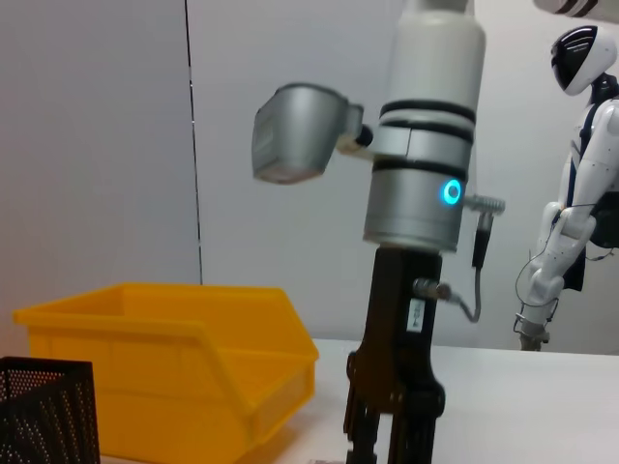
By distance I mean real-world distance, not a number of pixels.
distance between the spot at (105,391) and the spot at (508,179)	222 centimeters
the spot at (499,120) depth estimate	242 centimeters
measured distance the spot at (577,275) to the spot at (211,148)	144 centimeters
